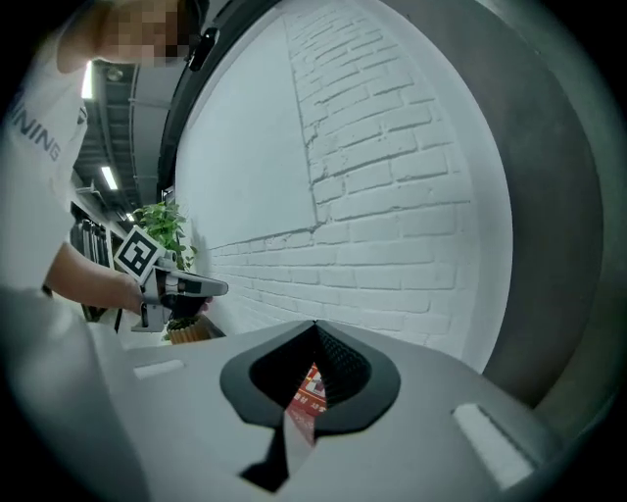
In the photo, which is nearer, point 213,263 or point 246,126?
point 246,126

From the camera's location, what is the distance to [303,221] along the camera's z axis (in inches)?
17.53

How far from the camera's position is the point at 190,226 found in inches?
53.79

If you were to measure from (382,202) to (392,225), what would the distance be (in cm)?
5.6

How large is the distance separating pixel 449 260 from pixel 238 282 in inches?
36.72

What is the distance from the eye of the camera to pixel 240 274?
76.3 cm

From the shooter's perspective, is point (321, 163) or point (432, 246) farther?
point (321, 163)

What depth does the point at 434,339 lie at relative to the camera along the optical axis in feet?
0.910

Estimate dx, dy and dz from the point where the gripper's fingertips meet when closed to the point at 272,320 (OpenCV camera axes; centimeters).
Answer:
(-19.5, 28.5, 55.3)

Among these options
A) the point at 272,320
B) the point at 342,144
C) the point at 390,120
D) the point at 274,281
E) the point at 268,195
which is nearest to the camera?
the point at 390,120

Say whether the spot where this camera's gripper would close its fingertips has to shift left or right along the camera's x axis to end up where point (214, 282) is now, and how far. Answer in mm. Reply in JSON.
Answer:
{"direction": "left", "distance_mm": 169}

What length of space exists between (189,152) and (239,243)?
1668 mm

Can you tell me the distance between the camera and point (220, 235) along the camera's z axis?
0.840m

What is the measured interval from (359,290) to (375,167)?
1.031 ft

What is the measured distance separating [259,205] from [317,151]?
0.312 meters

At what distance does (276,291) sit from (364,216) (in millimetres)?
453

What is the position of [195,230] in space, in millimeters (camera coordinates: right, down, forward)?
(-1198, -191, 1244)

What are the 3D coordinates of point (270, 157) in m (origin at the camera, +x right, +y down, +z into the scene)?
(-0.163, -0.343, 0.484)

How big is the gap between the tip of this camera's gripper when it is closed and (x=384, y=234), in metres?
0.288

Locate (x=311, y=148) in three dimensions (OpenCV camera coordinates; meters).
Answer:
(-0.012, -0.301, 0.390)

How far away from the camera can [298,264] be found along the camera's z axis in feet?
1.618

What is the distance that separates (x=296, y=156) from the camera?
1.375 feet

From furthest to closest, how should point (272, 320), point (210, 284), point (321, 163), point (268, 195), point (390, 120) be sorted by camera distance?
point (272, 320), point (268, 195), point (321, 163), point (390, 120), point (210, 284)

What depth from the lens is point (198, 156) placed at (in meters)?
1.022

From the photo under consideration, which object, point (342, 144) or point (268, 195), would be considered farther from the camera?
point (268, 195)

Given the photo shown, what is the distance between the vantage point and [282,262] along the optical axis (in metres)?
0.539

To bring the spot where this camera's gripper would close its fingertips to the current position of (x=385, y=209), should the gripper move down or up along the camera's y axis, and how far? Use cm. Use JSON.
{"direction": "up", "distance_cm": 14.5}
